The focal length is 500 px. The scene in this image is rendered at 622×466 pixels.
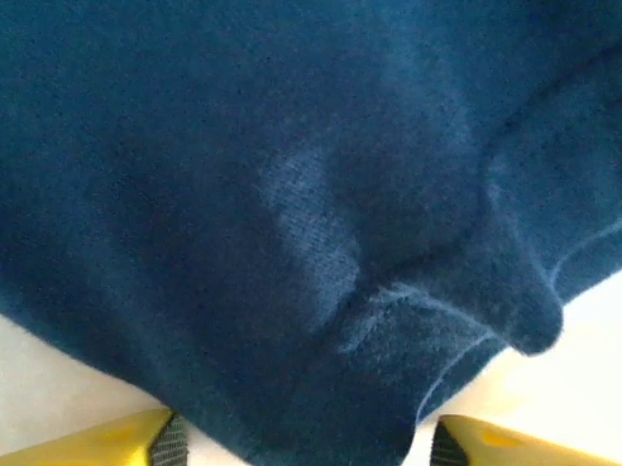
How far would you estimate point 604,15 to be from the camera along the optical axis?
6.5 cm

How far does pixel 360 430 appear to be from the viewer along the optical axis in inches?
3.45

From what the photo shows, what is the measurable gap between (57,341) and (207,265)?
2.8cm

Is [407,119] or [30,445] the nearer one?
[407,119]

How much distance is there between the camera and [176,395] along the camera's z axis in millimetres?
82

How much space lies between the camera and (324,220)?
0.073 m

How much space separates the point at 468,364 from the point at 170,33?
73 millimetres

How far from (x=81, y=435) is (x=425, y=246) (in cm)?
6.2

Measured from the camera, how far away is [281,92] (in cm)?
6.6

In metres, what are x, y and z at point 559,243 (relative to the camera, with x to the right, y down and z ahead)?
(0.039, 0.002, 0.078)

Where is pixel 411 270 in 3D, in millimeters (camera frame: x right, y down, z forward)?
(15, 6, 76)

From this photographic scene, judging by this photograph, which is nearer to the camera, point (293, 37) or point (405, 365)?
point (293, 37)

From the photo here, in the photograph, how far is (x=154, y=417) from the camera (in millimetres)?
84

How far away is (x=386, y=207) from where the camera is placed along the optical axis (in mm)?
73

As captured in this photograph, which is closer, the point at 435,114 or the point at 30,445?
the point at 435,114

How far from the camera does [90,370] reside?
0.085 metres

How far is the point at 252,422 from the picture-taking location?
8.4 centimetres

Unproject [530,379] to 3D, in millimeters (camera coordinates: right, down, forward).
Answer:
(43, 29, 96)

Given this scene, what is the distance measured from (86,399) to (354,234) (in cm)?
5.7

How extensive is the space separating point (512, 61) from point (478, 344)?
0.154 ft
